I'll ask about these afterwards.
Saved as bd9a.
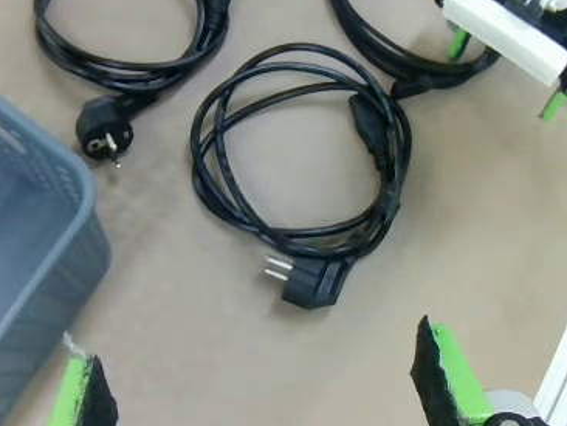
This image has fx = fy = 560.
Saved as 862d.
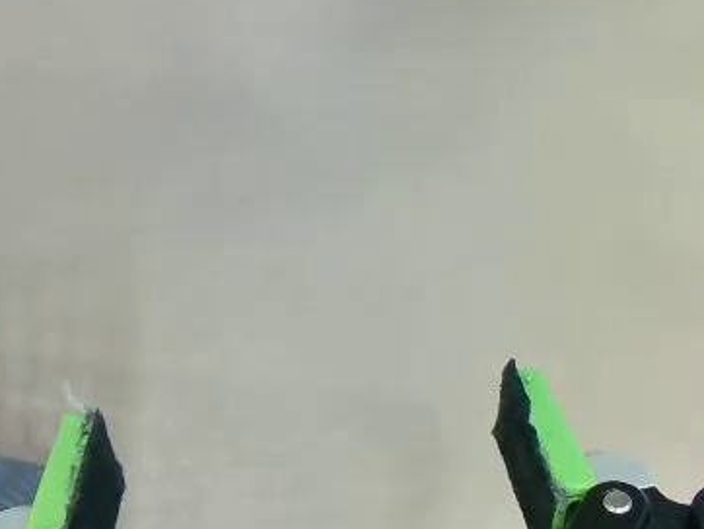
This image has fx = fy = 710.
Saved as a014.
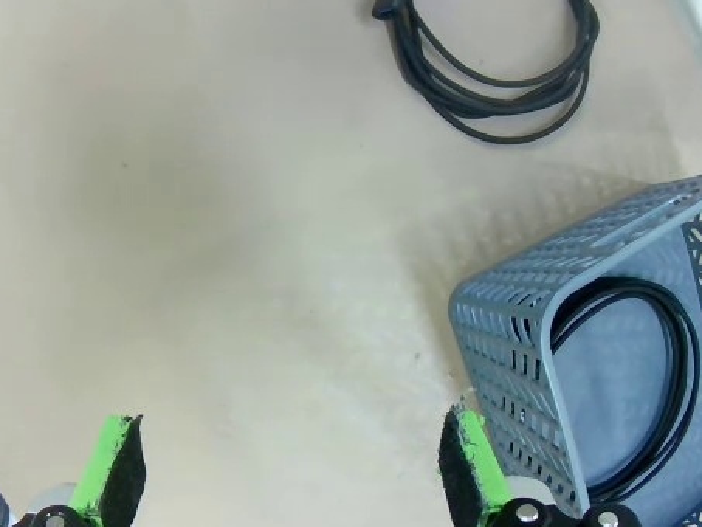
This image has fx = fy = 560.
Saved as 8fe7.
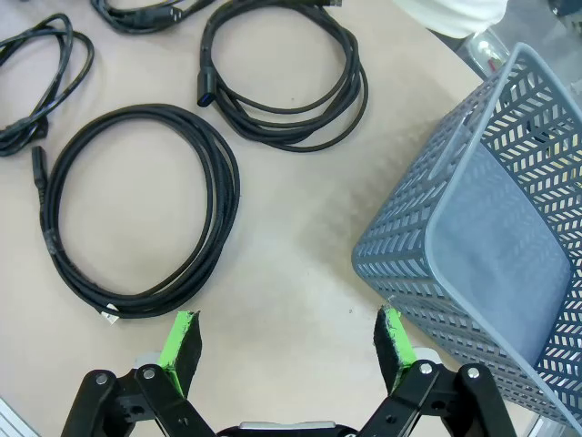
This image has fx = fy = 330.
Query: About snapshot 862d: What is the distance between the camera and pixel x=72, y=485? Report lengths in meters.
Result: Roughly 0.109 m from the viewpoint.
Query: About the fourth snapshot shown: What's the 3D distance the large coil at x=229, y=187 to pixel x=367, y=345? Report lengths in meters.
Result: I get 0.172 m.
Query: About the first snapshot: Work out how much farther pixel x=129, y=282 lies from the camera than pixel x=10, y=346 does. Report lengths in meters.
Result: by 0.116 m
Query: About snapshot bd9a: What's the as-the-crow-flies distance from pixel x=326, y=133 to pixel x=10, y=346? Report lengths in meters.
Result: Approximately 0.265 m.
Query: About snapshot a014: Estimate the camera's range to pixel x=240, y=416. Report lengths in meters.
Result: Roughly 0.314 m.
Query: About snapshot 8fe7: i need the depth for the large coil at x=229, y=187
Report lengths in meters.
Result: It's about 0.247 m away.
